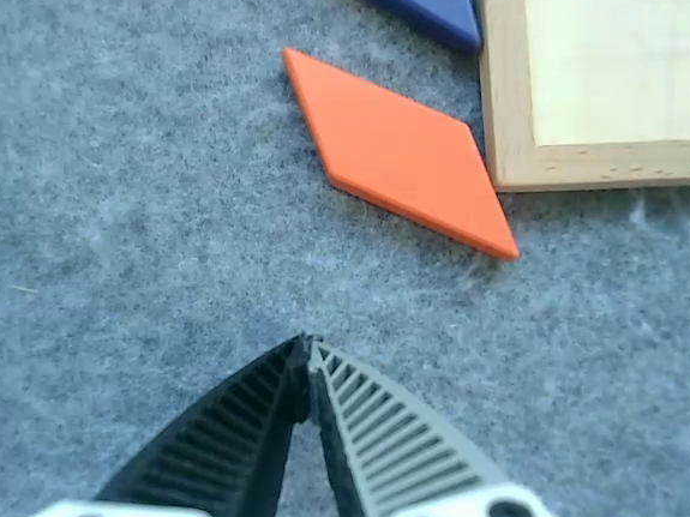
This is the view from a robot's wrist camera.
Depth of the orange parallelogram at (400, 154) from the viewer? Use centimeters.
approx. 12.7 cm

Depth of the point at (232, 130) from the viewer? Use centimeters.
approx. 13.7 cm

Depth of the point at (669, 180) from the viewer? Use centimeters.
approx. 13.0 cm

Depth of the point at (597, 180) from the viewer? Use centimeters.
approx. 13.1 cm

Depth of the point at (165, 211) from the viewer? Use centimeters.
approx. 13.5 cm

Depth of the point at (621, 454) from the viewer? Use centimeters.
approx. 12.7 cm

